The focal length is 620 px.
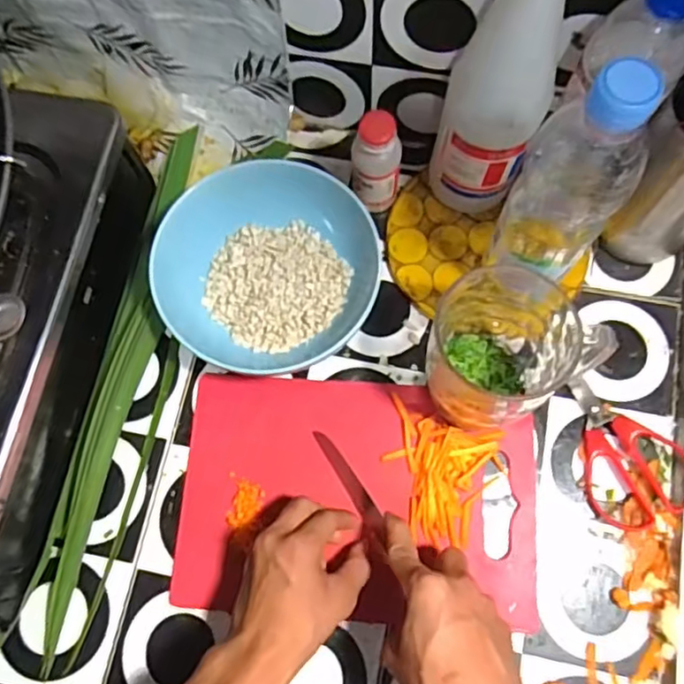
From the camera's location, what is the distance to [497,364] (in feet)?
1.614

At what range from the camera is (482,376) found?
0.488 metres

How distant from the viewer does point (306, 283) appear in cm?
50.6

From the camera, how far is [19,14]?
511mm

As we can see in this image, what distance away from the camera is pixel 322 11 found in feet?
1.479

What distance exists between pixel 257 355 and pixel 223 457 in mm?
86

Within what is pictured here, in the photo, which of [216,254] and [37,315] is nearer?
[37,315]

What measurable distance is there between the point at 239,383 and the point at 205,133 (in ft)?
0.799

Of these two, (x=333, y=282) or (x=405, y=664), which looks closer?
(x=405, y=664)

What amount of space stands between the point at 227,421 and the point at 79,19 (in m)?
0.352

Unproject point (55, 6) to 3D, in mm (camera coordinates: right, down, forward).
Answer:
(-231, -270, 498)

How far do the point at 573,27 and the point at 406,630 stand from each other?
409 mm

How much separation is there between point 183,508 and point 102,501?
64 mm

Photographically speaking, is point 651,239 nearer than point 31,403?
No

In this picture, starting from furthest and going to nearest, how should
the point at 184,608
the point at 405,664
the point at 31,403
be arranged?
the point at 184,608 > the point at 31,403 > the point at 405,664

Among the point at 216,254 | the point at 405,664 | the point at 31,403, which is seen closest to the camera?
the point at 405,664

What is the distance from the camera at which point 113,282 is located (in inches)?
19.72

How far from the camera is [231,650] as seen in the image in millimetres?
383

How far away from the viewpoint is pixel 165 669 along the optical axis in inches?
18.09

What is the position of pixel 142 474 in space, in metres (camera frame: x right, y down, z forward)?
(-0.160, 0.106, 0.498)

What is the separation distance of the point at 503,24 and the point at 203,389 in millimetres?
346

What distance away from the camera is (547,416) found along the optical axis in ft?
1.647

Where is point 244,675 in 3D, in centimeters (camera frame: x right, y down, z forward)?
(-5.8, 19.9, 36.9)
